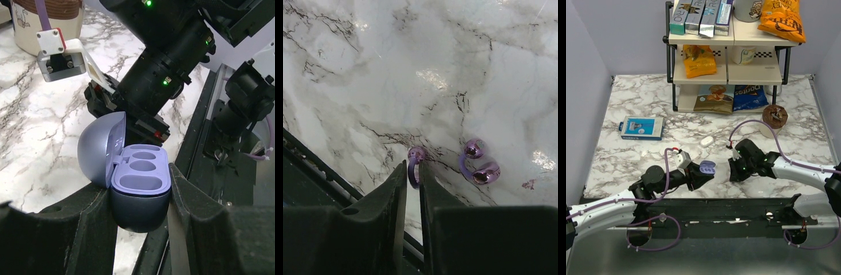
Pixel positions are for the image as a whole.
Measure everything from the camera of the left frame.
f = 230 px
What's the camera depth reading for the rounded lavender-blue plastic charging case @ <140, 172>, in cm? 10.5
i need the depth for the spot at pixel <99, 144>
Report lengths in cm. 9.2
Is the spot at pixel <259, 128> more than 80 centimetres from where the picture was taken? no
